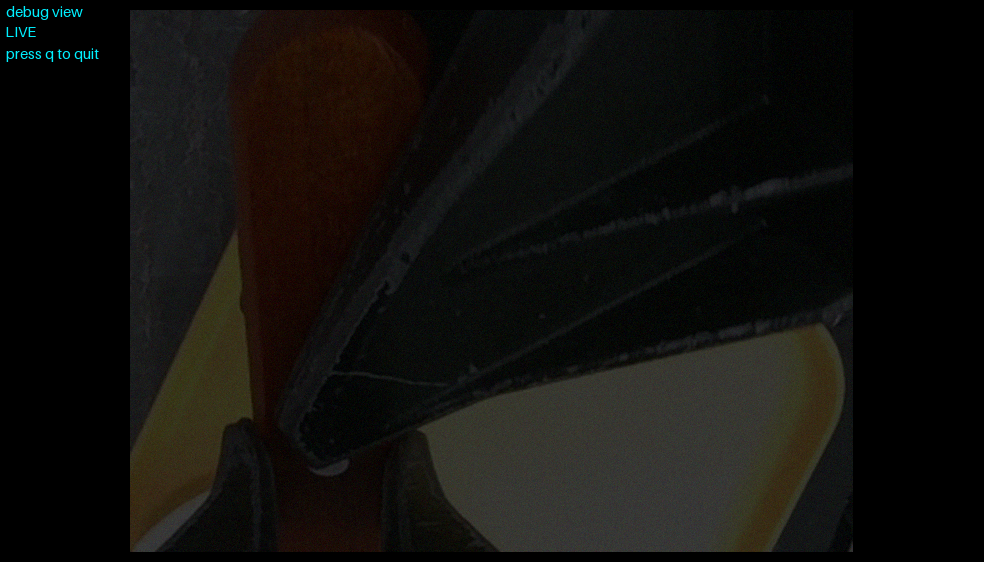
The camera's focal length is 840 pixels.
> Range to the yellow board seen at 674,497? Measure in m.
0.318
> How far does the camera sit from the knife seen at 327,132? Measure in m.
0.107
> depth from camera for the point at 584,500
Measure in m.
0.311
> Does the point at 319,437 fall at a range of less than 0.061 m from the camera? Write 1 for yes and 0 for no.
0
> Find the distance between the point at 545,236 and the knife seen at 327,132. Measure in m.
0.031
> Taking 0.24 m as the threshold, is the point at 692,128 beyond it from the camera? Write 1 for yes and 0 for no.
0
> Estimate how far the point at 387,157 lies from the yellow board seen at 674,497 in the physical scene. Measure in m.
0.243
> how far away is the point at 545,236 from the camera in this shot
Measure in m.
0.105
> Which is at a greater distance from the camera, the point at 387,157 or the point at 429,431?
point at 429,431
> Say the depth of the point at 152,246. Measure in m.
0.278
